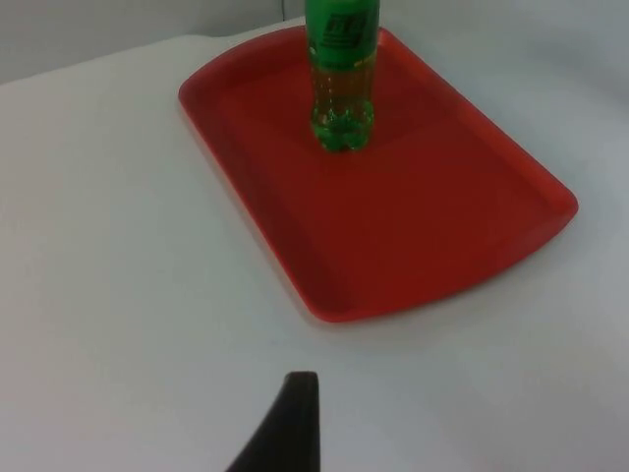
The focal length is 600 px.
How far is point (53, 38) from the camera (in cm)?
66.5
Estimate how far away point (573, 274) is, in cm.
48.6
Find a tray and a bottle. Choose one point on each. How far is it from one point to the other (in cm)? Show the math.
Tray: at (462, 237), depth ≈ 51.1 cm
Bottle: at (341, 80), depth ≈ 52.2 cm
Difference across the image ≈ 17.0 cm
Depth difference = 52.2 - 51.1 = 1.1 cm
Distance = √(difference across the image² + depth difference²) = √(17.0² + 1.1²) = 17.0 cm
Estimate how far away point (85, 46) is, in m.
0.688
